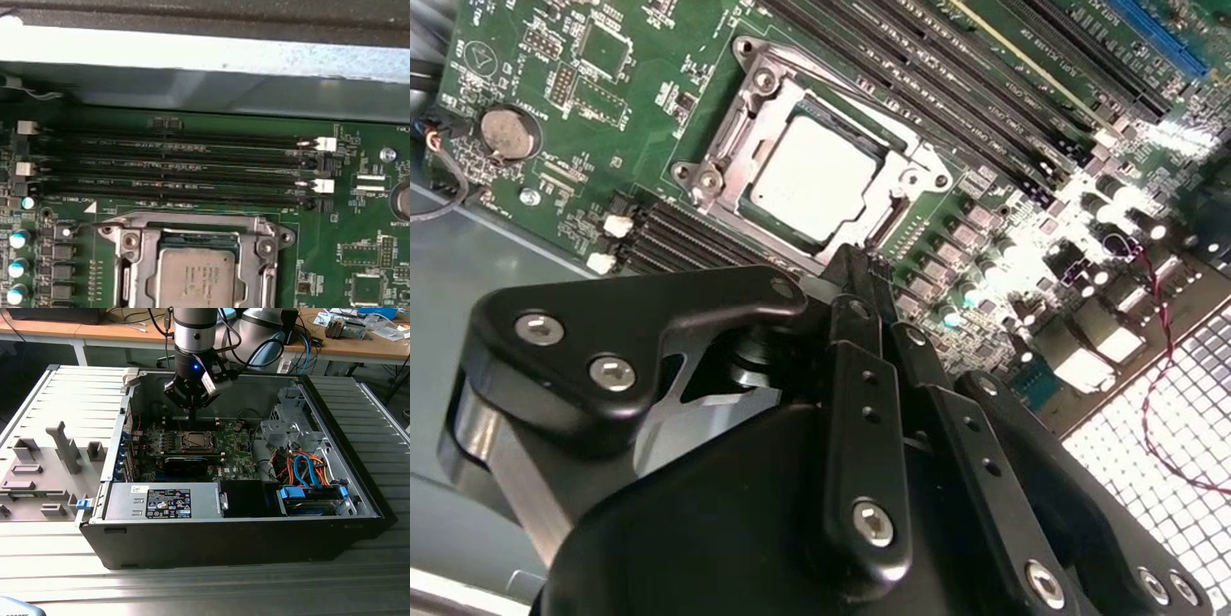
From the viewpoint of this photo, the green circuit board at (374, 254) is 0.247m away.
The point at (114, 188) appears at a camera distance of 0.227m.
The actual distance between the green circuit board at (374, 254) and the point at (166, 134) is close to 0.128m.
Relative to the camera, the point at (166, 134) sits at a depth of 0.231m.
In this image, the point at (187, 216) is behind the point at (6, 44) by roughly 0.152m.
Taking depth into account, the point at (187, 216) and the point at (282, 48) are 0.156m apart.
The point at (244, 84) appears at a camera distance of 0.159m.
